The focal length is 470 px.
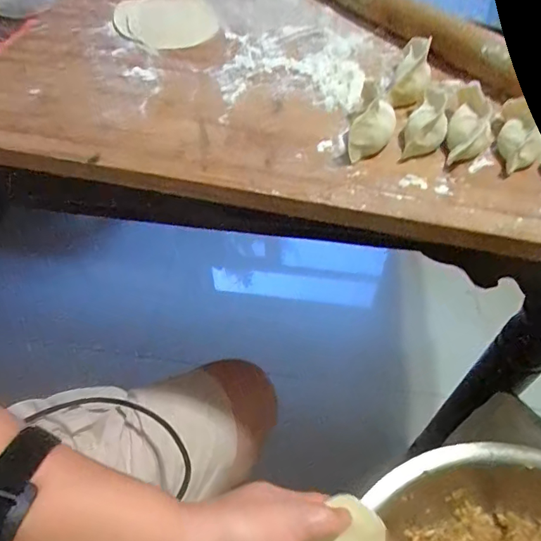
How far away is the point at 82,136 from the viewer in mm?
345

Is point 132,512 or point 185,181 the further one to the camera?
point 185,181

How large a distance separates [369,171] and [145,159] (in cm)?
15.5

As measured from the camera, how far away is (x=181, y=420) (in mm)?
479

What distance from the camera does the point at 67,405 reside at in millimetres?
439

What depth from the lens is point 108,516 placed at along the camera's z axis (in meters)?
0.250

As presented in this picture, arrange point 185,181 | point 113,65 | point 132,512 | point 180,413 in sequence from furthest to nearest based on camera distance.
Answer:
point 180,413 → point 113,65 → point 185,181 → point 132,512

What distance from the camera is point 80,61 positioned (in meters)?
0.404

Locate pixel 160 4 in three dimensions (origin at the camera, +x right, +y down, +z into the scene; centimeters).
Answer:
(-11.1, -26.8, 47.1)

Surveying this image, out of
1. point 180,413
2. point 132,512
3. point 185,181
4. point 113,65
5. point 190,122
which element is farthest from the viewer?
point 180,413

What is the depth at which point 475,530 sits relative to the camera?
1.448 ft

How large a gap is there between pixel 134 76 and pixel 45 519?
326 mm

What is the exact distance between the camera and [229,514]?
26.5cm

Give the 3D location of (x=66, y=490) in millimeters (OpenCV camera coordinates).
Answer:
(-110, 118, 252)

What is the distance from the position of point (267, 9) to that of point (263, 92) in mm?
151

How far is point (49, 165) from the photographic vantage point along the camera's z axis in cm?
33.8

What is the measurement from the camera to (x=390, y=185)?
30.9 cm

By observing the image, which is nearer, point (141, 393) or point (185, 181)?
point (185, 181)

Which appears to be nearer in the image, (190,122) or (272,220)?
(190,122)

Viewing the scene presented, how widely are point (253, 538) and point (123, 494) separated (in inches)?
3.05

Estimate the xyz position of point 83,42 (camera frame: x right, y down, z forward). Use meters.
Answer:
(-0.171, -0.209, 0.426)

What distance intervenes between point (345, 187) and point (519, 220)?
0.361ft

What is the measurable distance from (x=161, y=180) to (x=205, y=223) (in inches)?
4.83
